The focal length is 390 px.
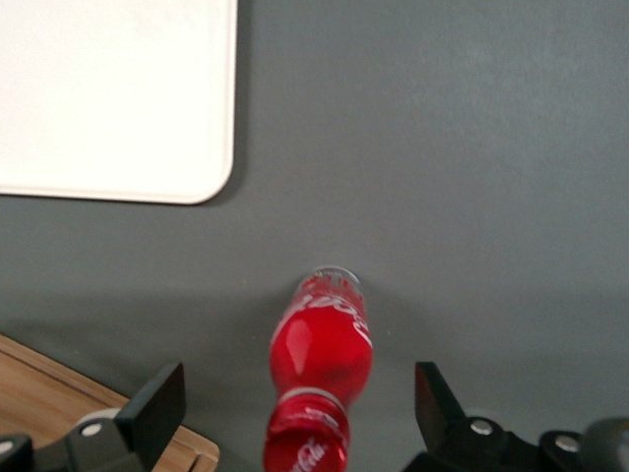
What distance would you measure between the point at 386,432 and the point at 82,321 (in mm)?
255

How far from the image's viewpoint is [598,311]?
0.29 meters

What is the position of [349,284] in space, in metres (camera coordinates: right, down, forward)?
(0.022, 0.031, 0.255)

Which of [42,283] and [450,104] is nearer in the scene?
[450,104]

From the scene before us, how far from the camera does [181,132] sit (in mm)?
289

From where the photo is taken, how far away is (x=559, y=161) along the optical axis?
0.28 m

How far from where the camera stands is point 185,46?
28.4cm

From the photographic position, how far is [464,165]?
28.4cm

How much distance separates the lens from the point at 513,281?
11.40 inches

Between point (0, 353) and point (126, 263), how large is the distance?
0.11m

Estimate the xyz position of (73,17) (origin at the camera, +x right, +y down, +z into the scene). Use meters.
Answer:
(-0.176, -0.159, 0.286)

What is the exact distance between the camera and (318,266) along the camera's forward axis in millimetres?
295

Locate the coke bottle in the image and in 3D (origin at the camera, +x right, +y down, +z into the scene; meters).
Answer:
(321, 378), at (0.003, 0.055, 0.151)

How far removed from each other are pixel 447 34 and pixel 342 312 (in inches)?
8.58

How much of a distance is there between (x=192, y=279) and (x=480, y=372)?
23.2cm

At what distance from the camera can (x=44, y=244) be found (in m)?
0.30

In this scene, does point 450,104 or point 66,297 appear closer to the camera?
point 450,104
